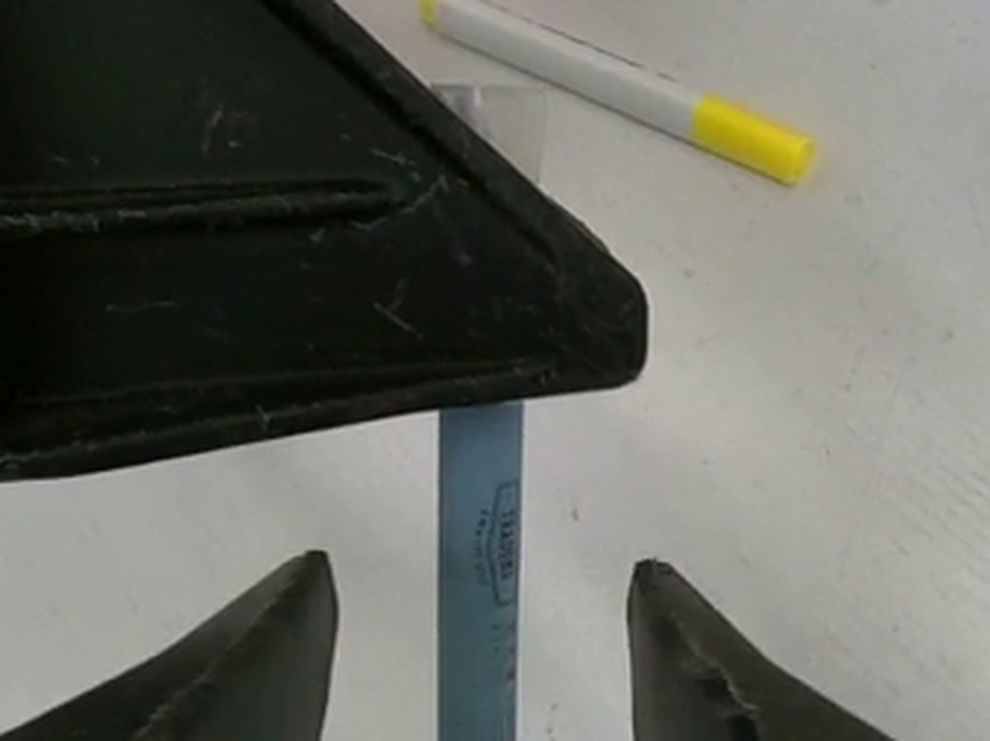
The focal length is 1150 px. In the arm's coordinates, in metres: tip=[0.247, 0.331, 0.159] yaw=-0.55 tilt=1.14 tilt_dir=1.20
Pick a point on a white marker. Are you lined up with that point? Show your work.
White marker: at (713, 124)
Spot straight below the gripper: (479, 590)
Gap right in the picture: about 0.007 m
Gap up in the picture: about 0.131 m
Picture right, in the arm's axes = (cos(yaw), sin(yaw)) = (cos(-0.55), sin(-0.55)) = (0.853, -0.523)
Picture up, in the arm's axes = (-sin(yaw), cos(yaw)) = (0.523, 0.853)
Move = gap right * picture right + gap up * picture up = 0.007 * (0.853, -0.523) + 0.131 * (0.523, 0.853) = (0.074, 0.108) m
New position = tip + move = (0.247, 0.331) + (0.074, 0.108) = (0.321, 0.439) m
Distance to move = sqrt(0.074^2 + 0.108^2) = 0.131 m
Lined up (within 0.02 m)? 0.131 >= 0.02, so no
